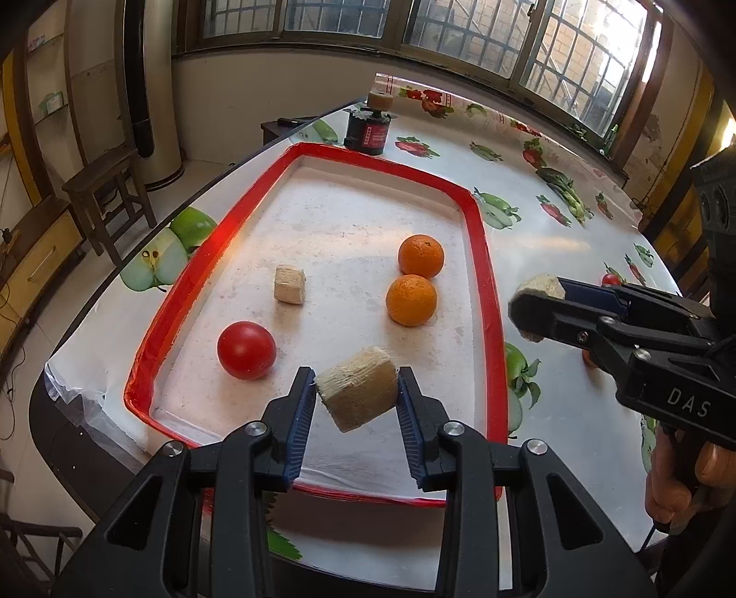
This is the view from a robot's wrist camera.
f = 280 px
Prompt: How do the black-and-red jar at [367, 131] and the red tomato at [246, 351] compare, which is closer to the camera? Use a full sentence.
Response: In the depth comparison of the black-and-red jar at [367, 131] and the red tomato at [246, 351], the closer one is the red tomato.

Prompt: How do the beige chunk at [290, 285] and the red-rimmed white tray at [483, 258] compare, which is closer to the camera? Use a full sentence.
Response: In the depth comparison of the beige chunk at [290, 285] and the red-rimmed white tray at [483, 258], the closer one is the beige chunk.

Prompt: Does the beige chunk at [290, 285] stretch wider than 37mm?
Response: no

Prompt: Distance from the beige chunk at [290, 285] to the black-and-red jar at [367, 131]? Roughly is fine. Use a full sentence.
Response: The actual distance between the black-and-red jar at [367, 131] and the beige chunk at [290, 285] is close to 27cm.

